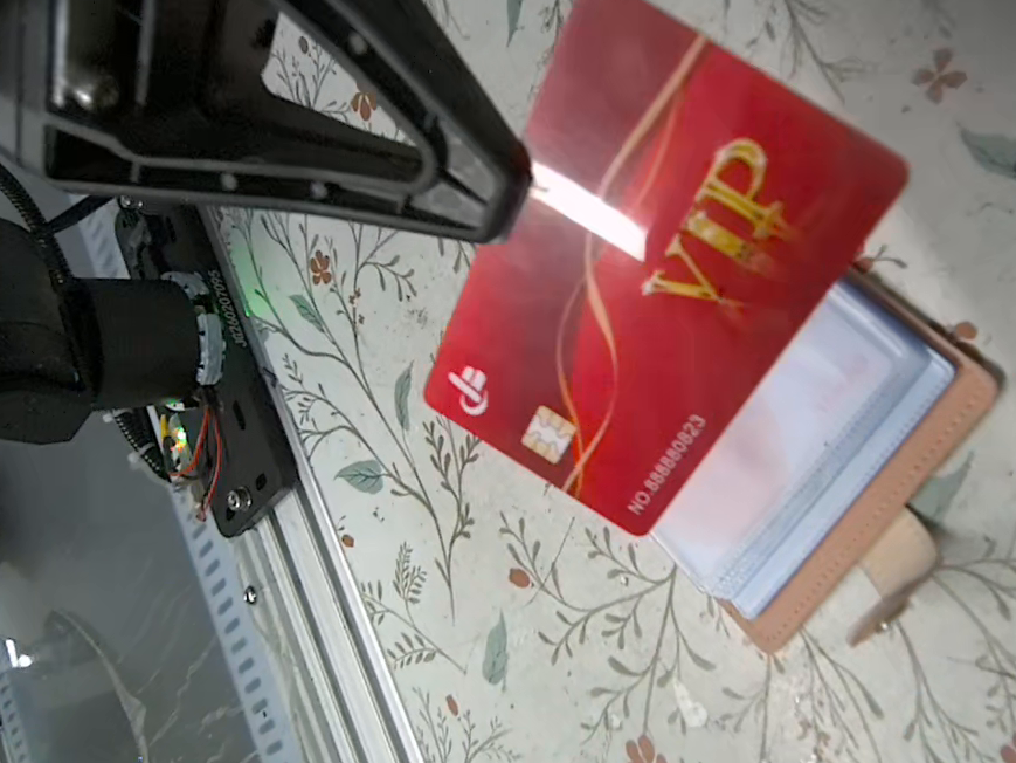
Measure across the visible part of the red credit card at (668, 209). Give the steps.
Physical span: about 7.8 cm
Edges: (517, 460), (754, 69)
Span in pixels = sqrt((754 - 517)^2 + (460 - 69)^2) = 457 px
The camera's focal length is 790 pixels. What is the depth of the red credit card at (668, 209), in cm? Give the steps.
Depth = focal length * physical span / span in pixels = 790 * 7.8 / 457 = 13.5 cm
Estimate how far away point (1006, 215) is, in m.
0.204
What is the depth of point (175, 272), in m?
0.430
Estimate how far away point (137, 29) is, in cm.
12.1
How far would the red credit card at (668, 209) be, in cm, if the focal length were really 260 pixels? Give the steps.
Depth = focal length * physical span / span in pixels = 260 * 7.8 / 457 = 4.4 cm
